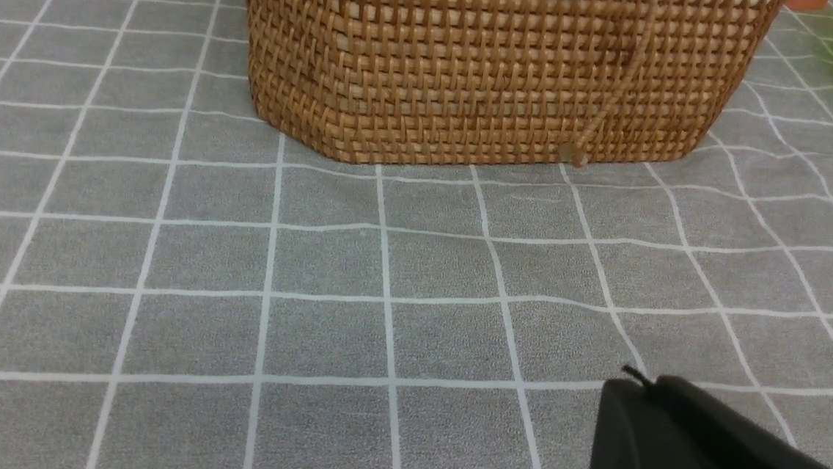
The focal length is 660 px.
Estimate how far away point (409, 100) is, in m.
0.305
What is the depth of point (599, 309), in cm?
28.0
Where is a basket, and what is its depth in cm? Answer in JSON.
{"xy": [499, 68], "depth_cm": 30.0}
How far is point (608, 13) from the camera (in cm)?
29.1
